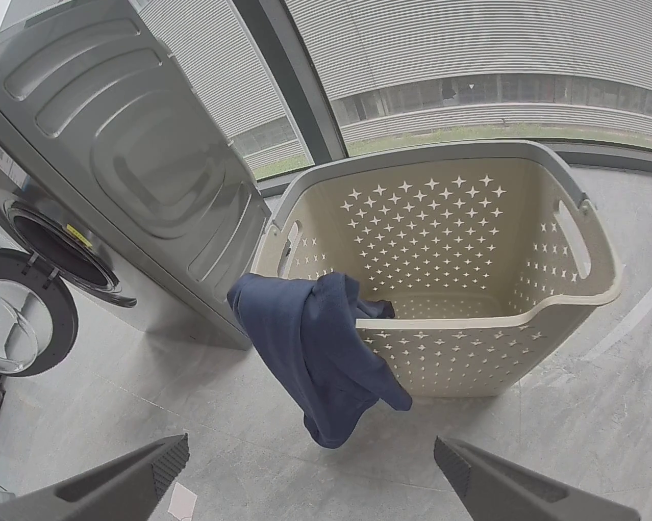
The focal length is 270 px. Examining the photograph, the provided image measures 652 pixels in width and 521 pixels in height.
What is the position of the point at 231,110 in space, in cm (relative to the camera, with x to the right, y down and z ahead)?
(-34.2, -58.0, 92.1)

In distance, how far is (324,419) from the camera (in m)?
0.303

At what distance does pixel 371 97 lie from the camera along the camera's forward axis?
32.62 inches

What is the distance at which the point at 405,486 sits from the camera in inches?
13.73

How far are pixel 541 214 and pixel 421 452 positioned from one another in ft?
1.411

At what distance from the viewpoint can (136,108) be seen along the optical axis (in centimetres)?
38.2

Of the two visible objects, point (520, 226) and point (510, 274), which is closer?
point (520, 226)

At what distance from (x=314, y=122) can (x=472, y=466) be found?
0.884 m

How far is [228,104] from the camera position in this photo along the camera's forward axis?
2.948 ft

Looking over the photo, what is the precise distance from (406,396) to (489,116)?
928mm

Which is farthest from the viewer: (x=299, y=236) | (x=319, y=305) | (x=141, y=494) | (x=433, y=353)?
(x=299, y=236)

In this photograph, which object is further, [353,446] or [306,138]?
[306,138]

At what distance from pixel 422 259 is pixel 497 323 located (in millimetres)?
315

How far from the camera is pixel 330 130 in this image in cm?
88.4

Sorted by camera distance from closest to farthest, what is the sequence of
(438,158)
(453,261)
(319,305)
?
1. (319,305)
2. (438,158)
3. (453,261)

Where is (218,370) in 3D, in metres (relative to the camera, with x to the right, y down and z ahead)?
(-0.296, 0.298, 0.647)

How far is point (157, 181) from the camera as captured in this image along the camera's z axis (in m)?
0.426

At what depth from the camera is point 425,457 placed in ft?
1.225

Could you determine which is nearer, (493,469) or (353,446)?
(493,469)

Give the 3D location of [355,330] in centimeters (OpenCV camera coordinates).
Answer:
(2.7, 6.1, 22.8)

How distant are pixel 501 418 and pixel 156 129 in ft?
2.699

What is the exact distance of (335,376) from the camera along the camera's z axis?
0.265 m

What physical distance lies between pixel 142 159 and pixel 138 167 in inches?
0.79
